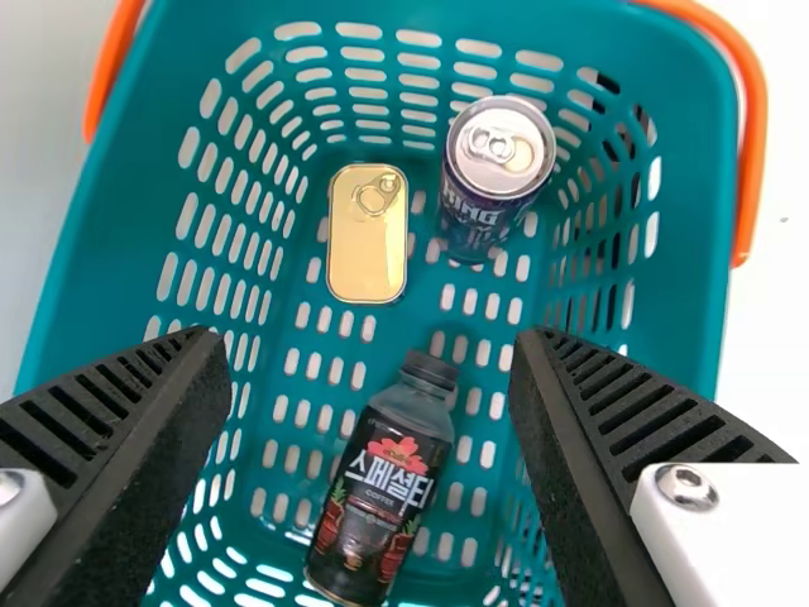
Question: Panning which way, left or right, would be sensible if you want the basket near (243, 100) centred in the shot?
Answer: left

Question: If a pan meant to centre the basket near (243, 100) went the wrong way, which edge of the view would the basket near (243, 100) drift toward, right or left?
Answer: left

